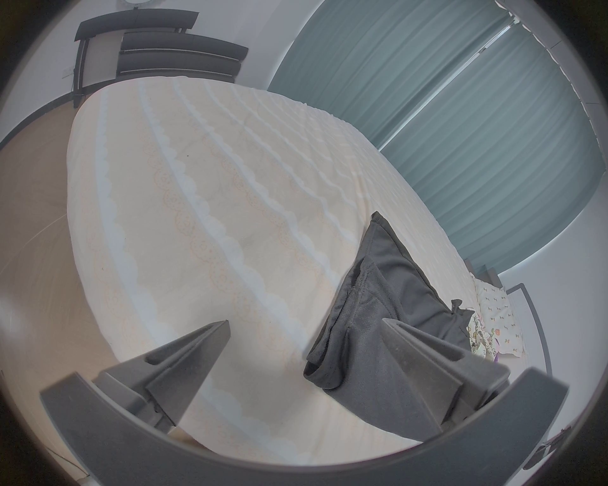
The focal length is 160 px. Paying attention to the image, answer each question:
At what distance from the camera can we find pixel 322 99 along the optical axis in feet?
4.41

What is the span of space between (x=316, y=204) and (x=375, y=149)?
1077 mm

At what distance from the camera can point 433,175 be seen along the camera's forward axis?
3.757 feet

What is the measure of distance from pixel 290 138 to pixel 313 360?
383 millimetres

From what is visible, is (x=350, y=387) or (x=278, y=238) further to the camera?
(x=278, y=238)

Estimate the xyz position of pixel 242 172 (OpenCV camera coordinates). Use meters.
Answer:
(-0.076, -0.087, 0.187)

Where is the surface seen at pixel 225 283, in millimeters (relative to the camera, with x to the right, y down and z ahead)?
(-60, 31, 117)

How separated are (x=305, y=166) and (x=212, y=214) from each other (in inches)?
7.91

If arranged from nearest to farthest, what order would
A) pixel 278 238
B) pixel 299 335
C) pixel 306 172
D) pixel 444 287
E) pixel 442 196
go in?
pixel 299 335 < pixel 278 238 < pixel 306 172 < pixel 444 287 < pixel 442 196

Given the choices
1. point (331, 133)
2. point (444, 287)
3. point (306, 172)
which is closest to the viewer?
point (306, 172)

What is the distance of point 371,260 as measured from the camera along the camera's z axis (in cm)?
19.0

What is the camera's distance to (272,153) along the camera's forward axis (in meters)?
0.25

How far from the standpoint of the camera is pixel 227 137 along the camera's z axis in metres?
0.21

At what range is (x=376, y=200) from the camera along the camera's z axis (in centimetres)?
38.7

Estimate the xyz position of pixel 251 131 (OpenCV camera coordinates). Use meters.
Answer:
(-0.094, -0.203, 0.256)

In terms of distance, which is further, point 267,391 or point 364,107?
point 364,107

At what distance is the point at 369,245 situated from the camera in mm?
237

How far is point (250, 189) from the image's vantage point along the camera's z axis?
0.18 m

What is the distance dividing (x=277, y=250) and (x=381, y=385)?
17.6 cm

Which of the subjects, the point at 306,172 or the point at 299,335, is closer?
the point at 299,335

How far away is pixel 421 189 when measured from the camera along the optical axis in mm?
1266

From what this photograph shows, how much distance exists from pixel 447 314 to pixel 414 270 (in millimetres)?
189

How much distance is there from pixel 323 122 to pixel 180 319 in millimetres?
742
